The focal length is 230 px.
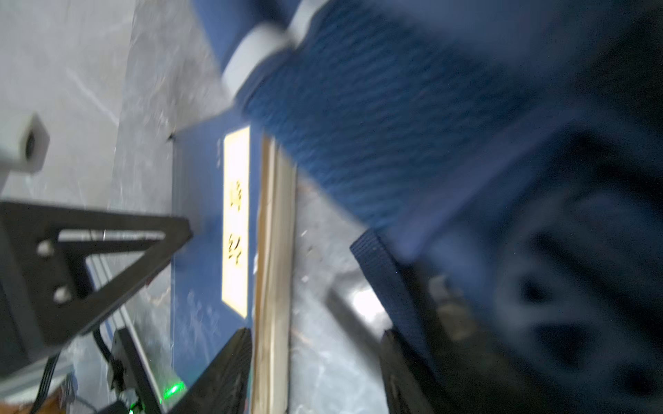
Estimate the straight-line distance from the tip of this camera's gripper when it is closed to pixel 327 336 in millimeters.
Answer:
23

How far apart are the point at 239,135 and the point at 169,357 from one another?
21.2 cm

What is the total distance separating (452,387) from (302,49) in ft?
0.391

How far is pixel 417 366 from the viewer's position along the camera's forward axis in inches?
2.79

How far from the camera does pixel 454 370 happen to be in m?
0.082

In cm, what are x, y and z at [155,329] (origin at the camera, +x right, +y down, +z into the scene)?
(-16.6, 11.7, 23.7)

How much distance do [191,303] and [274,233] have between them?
11.1 cm

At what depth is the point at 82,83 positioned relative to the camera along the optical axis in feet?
1.044

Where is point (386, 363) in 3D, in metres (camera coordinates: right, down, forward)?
(0.027, 0.057, 0.089)

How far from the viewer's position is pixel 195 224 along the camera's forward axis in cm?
17.9

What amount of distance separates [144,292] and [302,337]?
0.220 meters

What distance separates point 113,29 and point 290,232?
39.8 cm

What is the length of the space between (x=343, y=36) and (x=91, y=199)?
19.83 inches

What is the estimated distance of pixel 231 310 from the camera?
141mm

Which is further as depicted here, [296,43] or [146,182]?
[146,182]

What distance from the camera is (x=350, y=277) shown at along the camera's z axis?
0.107 metres

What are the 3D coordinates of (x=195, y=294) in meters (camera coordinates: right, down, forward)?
(-0.091, 0.061, 0.173)

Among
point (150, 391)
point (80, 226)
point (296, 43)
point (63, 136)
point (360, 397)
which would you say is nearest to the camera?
point (296, 43)

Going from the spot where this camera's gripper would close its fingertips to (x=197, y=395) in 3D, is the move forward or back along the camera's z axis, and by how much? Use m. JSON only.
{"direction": "back", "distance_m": 0.033}

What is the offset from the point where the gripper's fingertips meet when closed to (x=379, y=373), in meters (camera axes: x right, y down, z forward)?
(0.028, 0.016, 0.005)

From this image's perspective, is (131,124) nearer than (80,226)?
No

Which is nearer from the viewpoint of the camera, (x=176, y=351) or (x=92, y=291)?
(x=92, y=291)

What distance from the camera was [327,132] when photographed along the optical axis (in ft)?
0.211

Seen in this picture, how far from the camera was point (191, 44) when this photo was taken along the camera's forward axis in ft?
0.622

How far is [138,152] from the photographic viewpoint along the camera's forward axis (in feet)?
0.847

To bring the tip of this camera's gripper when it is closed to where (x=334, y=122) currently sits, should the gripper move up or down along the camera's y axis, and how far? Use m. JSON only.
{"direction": "up", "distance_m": 0.072}

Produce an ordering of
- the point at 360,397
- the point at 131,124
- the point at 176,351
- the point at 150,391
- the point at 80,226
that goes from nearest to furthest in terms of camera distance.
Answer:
the point at 360,397 → the point at 80,226 → the point at 176,351 → the point at 150,391 → the point at 131,124
